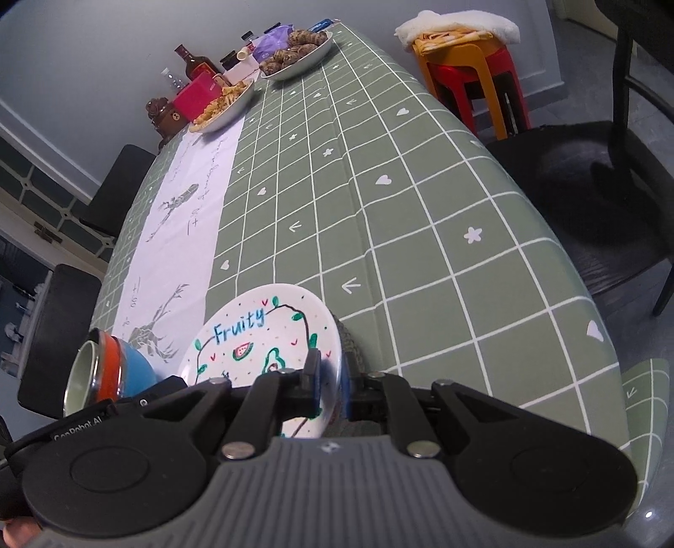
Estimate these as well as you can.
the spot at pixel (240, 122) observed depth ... 59.2 cm
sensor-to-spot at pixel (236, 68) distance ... 82.8 cm
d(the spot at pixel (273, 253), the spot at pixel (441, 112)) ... 23.0 cm
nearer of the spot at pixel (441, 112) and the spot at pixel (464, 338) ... The spot at pixel (464, 338)
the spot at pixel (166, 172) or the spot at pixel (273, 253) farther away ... The spot at pixel (166, 172)
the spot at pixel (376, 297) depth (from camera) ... 22.4 cm
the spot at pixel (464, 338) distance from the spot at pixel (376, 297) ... 7.1 cm
